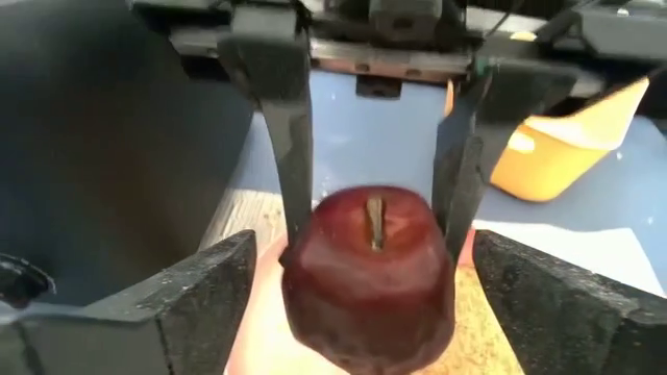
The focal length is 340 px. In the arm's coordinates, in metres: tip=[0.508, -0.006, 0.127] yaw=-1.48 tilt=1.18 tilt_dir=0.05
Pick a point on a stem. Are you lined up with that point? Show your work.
Stem: at (373, 203)
Going straight down, the gripper lands at: (367, 249)
Error right in the image ~ 0.001 m
Error up in the image ~ 0.010 m
Image right, in the arm's axes = (cos(yaw), sin(yaw)) = (cos(-1.48), sin(-1.48)) = (0.091, -0.996)
Image up, in the arm's axes = (-sin(yaw), cos(yaw)) = (0.996, 0.091)
Move = error right * image right + error up * image up = 0.001 * (0.091, -0.996) + 0.010 * (0.996, 0.091) = (0.010, 0.000) m
Target = tip + move = (0.508, -0.006) + (0.010, 0.000) = (0.518, -0.006) m
Distance to move = sqrt(0.010**2 + 0.000**2) = 0.010 m
Lined up (within 0.02 m)? 0.010 < 0.02, so yes
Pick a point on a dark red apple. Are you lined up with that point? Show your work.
Dark red apple: at (369, 265)
Going straight down, the gripper lands at: (367, 249)
Error right in the image ~ -0.002 m
Error up in the image ~ -0.012 m
Image right, in the arm's axes = (cos(yaw), sin(yaw)) = (cos(-1.48), sin(-1.48)) = (0.091, -0.996)
Image up, in the arm's axes = (-sin(yaw), cos(yaw)) = (0.996, 0.091)
Move = error right * image right + error up * image up = -0.002 * (0.091, -0.996) + (-0.012) * (0.996, 0.091) = (-0.012, 0.001) m
Target = tip + move = (0.508, -0.006) + (-0.012, 0.001) = (0.496, -0.005) m
Distance to move = sqrt((-0.012)**2 + 0.001**2) = 0.012 m
Lined up (within 0.02 m)? 0.012 < 0.02, so yes
